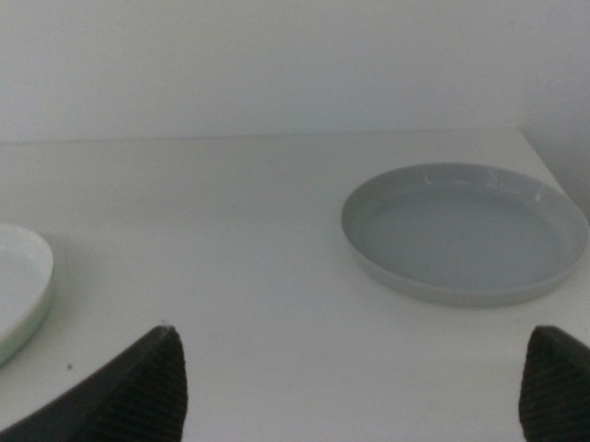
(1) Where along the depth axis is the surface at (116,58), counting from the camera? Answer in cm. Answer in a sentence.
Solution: The camera sees the surface at (116,58) at a depth of 59.7 cm.
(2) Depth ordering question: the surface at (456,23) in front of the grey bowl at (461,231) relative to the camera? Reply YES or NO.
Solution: NO
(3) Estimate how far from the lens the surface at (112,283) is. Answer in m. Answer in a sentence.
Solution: Looking through the camera, the surface at (112,283) is about 0.412 m away.
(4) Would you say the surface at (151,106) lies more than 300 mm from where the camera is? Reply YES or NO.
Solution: YES
